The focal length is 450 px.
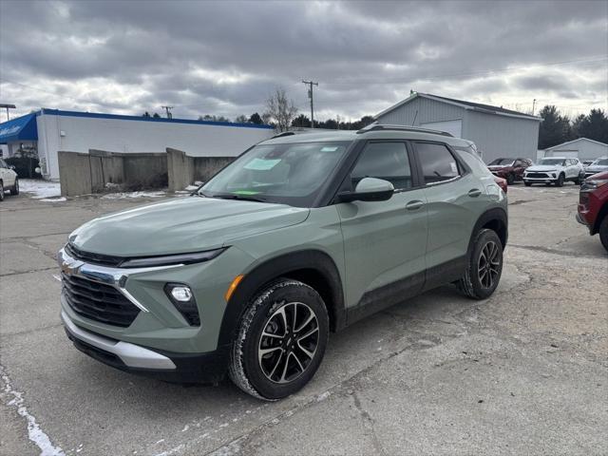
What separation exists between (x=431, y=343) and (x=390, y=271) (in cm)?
81

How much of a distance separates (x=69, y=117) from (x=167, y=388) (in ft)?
97.2

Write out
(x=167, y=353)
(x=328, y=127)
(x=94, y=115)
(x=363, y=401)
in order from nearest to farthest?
(x=167, y=353) → (x=363, y=401) → (x=94, y=115) → (x=328, y=127)

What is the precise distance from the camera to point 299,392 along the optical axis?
3141 millimetres

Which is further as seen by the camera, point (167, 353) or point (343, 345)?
point (343, 345)

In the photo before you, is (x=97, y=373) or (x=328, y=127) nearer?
(x=97, y=373)

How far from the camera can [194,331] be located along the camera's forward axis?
8.34 ft

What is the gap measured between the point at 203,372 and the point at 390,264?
1.79 m

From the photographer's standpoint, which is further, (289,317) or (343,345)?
(343,345)

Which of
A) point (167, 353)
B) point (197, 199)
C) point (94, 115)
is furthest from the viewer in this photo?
point (94, 115)

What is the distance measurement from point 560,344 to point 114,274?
368cm

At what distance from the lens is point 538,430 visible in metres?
2.71

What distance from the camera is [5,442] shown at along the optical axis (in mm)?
2639

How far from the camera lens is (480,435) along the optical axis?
2.66 meters

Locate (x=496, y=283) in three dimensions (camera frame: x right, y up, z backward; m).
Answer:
(2.25, -0.65, -5.23)

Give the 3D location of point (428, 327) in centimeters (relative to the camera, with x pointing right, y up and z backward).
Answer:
(121, -96, -432)

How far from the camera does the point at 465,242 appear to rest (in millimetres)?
4633

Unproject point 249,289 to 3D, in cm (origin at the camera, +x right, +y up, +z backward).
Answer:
(-33, -37, -268)

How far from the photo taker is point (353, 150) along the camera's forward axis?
3.63 meters

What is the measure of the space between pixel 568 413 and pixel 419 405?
0.94 m

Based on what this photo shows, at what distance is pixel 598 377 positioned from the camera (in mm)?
3344

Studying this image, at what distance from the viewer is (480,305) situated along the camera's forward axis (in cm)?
493

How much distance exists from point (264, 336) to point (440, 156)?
2.79 meters
